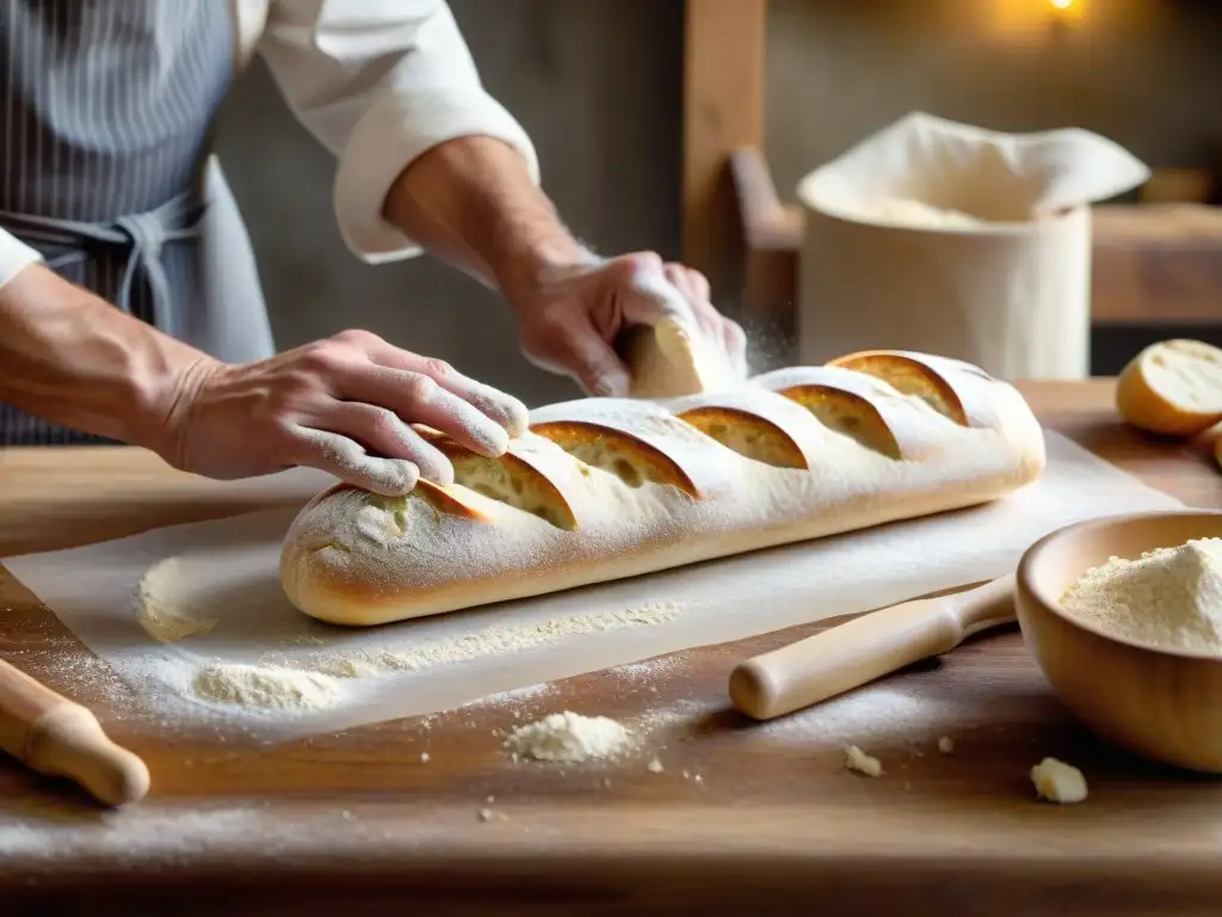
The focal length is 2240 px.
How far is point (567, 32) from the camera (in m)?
2.323
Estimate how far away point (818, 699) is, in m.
1.031
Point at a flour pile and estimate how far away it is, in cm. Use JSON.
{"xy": [266, 688], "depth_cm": 104.1}
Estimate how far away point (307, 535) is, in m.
1.119
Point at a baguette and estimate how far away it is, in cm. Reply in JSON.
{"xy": [666, 486], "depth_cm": 119.1}
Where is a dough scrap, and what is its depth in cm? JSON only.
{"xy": [674, 362], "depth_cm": 131.6}
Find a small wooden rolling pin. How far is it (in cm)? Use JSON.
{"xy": [866, 650], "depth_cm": 104.3}
